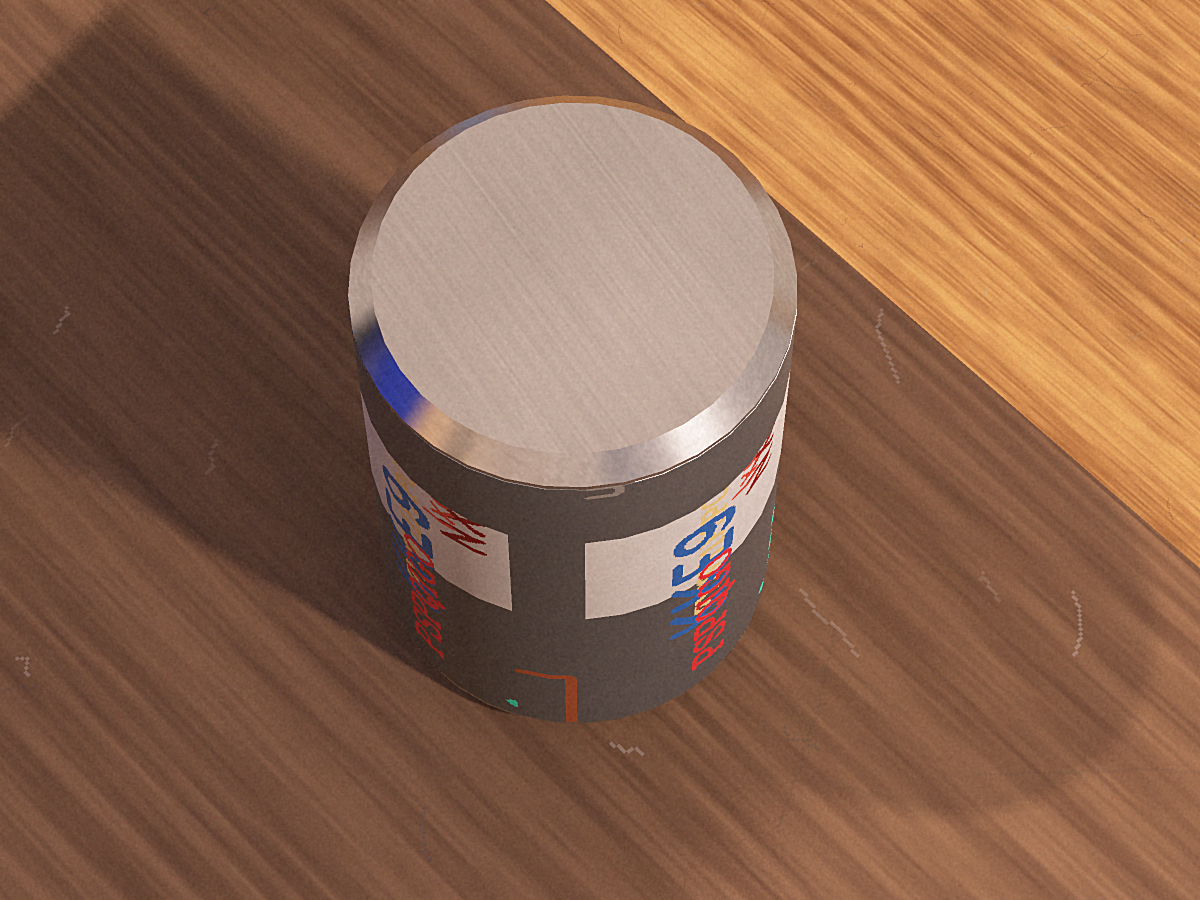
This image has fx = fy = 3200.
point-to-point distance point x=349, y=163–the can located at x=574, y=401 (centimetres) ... 16.4
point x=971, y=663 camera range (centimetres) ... 61.1
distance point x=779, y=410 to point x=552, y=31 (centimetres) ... 16.4
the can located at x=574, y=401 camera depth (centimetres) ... 51.2
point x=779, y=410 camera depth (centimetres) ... 53.9
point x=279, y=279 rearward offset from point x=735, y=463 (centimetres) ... 12.0
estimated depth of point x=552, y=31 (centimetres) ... 67.6
